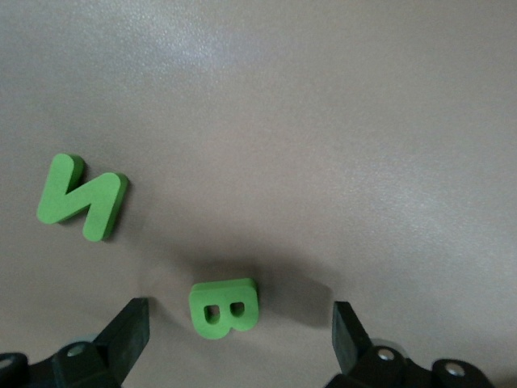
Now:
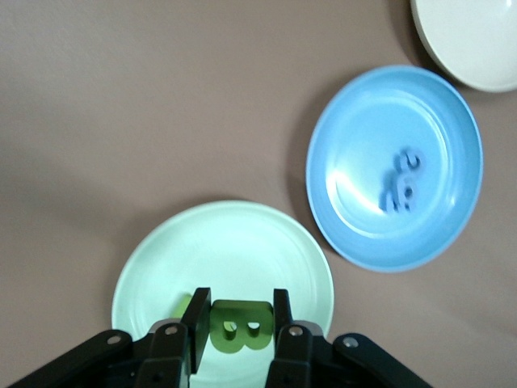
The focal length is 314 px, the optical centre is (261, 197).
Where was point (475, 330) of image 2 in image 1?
out of view
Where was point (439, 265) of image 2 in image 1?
out of view
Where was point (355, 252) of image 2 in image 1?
out of view
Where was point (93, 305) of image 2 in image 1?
out of view
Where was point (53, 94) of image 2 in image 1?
[324, 190]
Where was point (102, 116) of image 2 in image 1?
[397, 226]
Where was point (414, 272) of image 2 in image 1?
out of view
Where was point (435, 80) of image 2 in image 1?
out of view
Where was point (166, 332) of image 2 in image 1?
on the gripper
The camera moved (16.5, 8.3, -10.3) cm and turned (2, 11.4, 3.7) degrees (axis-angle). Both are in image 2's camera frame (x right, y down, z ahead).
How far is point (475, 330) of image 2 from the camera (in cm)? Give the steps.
Match in image 1: out of view, so can't triangulate
Depth by eye ~ 38.0 cm
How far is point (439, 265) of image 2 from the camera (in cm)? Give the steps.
Match in image 1: out of view, so can't triangulate
Depth by eye ~ 35.5 cm
